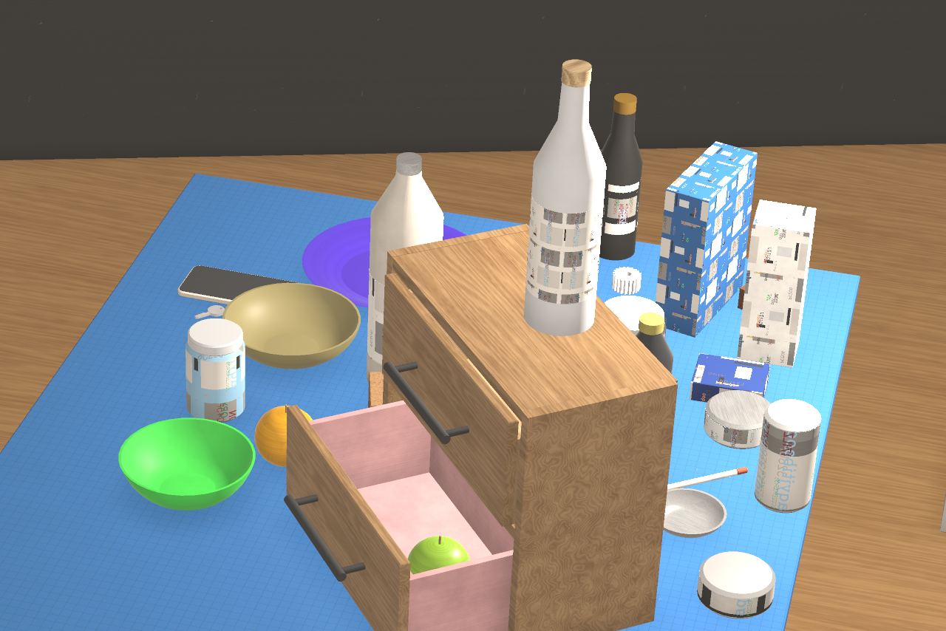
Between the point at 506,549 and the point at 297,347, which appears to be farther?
the point at 297,347

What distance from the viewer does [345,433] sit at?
298.9 cm

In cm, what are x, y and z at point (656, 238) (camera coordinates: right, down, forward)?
(38.1, -16.0, 542.6)

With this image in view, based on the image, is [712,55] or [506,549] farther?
[712,55]

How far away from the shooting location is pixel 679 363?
3.333m

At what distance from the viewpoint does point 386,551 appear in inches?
107.69

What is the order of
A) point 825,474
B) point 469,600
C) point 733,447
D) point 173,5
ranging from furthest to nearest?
point 173,5, point 825,474, point 733,447, point 469,600

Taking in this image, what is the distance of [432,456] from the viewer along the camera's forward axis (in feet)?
10.019

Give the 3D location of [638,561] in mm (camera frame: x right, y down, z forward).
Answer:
(178, 265, 2822)

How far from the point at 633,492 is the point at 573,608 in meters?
0.150

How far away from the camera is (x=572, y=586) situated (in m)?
2.798

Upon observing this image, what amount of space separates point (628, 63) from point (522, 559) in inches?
118.92

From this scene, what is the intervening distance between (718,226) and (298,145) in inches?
95.60

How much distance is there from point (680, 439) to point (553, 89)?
100.53 inches

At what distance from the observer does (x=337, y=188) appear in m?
5.550

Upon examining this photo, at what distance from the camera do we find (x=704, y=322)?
3.403 m

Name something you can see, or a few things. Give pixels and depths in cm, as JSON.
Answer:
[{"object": "bowl", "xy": [293, 323], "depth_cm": 335.8}, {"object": "box", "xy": [705, 237], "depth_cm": 330.7}]

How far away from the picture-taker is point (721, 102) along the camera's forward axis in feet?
18.777
